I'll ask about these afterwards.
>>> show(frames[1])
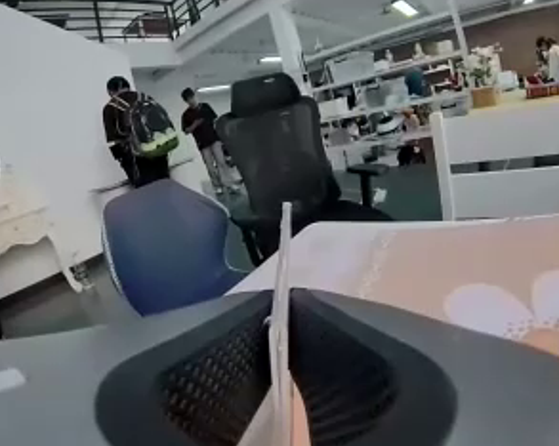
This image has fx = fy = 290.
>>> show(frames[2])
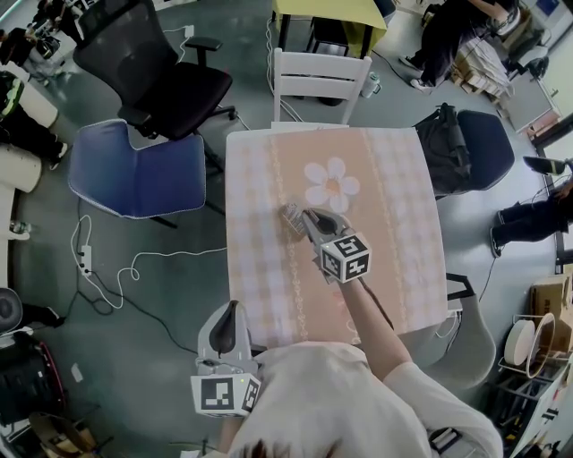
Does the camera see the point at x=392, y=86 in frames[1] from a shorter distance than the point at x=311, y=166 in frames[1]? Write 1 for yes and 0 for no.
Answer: 0
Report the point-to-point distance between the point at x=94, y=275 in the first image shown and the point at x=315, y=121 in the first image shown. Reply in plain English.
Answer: That's roughly 239 cm.
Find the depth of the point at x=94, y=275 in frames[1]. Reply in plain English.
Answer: It's roughly 244 cm from the lens.
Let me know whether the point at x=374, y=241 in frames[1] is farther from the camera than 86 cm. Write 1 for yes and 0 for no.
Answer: 0
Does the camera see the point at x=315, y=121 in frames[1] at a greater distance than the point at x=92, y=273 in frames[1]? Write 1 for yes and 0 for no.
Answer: 0
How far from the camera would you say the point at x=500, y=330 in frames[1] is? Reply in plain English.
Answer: It's 20 cm away.
